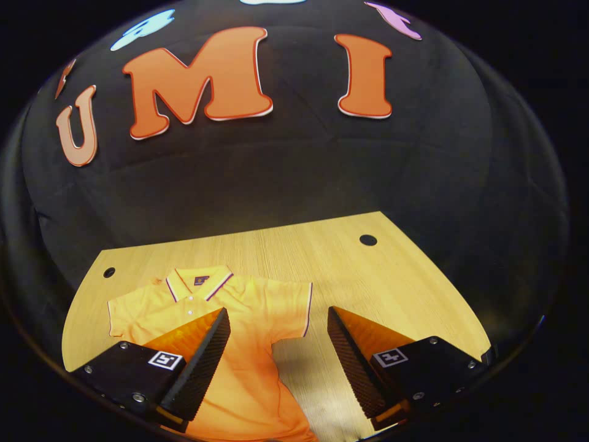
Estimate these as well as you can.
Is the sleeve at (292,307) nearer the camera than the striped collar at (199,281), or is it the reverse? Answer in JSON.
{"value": "sleeve"}
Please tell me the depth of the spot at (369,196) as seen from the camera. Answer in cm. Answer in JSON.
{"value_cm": 60.2}
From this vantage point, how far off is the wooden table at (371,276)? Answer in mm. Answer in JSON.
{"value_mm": 420}
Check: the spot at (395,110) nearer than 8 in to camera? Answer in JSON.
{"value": false}
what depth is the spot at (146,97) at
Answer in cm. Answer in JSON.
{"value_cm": 26.9}
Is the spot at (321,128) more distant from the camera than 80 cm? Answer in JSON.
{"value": false}
